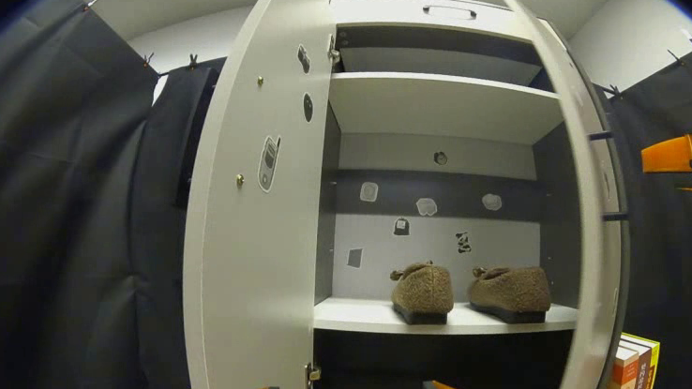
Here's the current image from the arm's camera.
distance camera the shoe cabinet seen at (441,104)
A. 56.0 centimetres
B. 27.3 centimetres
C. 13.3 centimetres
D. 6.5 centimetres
A
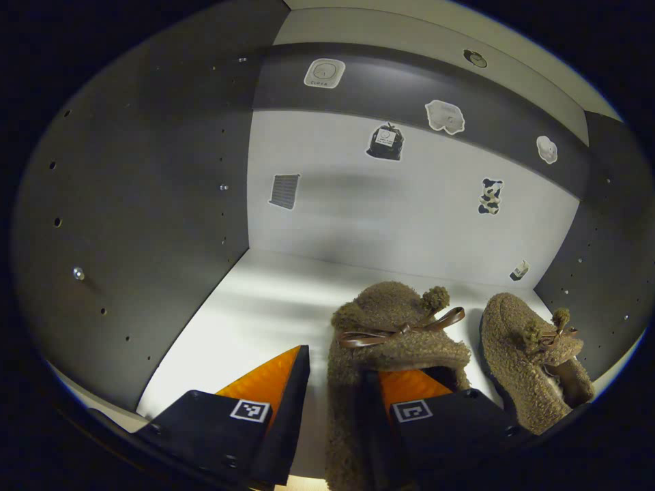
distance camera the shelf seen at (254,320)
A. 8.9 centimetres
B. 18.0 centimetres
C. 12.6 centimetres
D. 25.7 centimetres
B
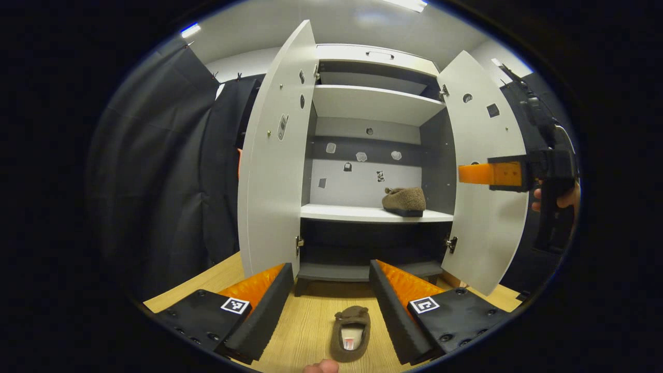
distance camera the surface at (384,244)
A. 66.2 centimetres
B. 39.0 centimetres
A
